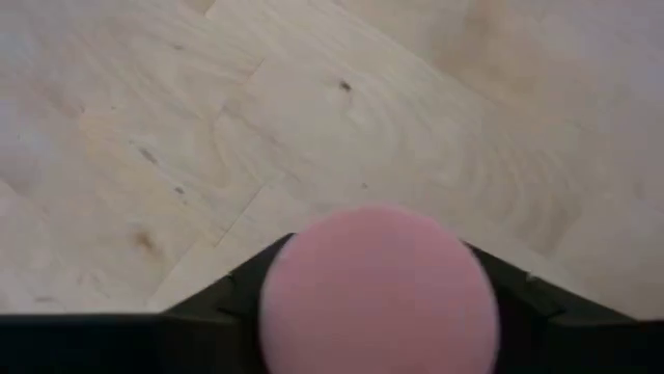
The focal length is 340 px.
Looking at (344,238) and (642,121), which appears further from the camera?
(642,121)

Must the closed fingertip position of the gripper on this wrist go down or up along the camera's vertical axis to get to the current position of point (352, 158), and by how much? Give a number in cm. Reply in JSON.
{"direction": "up", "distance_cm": 3.4}

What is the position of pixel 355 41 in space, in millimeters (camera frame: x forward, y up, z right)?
(181, 80, 12)

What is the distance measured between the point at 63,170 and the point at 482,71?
23.5 centimetres

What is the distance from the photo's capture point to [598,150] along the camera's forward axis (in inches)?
6.31

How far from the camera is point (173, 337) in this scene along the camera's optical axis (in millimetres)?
39

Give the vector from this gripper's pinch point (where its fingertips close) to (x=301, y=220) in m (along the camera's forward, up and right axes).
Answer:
(0.061, 0.002, -0.027)

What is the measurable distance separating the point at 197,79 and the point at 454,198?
0.501ft

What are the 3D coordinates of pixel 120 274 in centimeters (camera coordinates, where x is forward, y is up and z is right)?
(17.5, -4.6, -11.2)

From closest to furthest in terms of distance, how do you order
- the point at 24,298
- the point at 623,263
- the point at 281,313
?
1. the point at 281,313
2. the point at 623,263
3. the point at 24,298

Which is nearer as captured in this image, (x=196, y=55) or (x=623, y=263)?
(x=623, y=263)

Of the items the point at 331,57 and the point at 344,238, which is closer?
the point at 344,238

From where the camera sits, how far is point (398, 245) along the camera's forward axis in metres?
0.068

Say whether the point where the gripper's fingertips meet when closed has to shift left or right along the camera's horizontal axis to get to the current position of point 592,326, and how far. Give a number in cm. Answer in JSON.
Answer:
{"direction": "right", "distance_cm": 2.7}

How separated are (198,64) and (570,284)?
220 mm

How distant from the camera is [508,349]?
68 mm

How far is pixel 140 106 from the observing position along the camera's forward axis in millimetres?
188

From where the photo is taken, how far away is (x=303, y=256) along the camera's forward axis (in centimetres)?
7.2

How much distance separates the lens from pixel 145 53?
19.3 centimetres

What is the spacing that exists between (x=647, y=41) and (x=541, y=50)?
50mm

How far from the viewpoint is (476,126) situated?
168 millimetres

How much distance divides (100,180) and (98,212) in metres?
0.018

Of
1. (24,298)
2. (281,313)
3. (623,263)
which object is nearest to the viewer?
(281,313)

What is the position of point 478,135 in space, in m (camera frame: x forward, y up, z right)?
(0.167, 0.026, 0.072)

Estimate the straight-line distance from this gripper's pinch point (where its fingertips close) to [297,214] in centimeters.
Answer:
6.8

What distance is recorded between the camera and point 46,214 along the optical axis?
185mm

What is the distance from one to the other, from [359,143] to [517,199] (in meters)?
0.081
